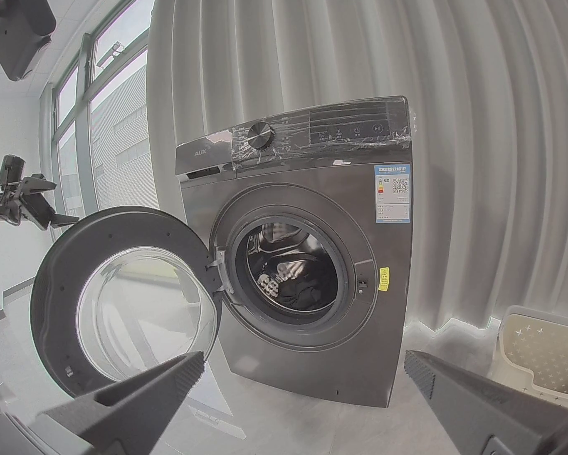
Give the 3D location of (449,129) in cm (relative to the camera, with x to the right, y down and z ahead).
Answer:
(57.8, -36.2, 60.3)

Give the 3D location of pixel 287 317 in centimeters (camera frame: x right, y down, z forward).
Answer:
(0.6, 25.5, 58.4)

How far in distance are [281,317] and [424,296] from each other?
0.67 meters

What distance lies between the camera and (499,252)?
600 millimetres

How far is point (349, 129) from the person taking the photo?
36.9 centimetres

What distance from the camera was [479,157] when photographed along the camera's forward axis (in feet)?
2.02

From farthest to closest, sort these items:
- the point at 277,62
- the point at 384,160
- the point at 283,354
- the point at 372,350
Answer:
the point at 277,62 → the point at 283,354 → the point at 372,350 → the point at 384,160

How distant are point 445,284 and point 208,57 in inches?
57.96

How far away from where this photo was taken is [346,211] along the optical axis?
41.1cm

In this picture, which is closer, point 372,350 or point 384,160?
point 384,160

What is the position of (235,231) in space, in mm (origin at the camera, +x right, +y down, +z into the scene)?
(-123, 9, 545)

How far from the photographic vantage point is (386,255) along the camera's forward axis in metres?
0.40

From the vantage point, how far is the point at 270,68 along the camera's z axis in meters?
0.83

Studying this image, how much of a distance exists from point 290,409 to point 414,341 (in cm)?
58.7

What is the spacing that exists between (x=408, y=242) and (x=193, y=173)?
538 mm

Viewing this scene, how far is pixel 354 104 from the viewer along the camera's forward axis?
1.190 feet

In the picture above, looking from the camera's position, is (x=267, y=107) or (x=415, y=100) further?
(x=267, y=107)

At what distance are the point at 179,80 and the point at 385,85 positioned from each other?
3.212 ft

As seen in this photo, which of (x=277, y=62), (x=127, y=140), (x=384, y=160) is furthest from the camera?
(x=127, y=140)

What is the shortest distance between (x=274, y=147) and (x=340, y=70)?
0.56 meters

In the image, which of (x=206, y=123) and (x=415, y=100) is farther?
(x=206, y=123)

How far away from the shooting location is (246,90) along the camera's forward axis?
86.0cm

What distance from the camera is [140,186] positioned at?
5.158ft
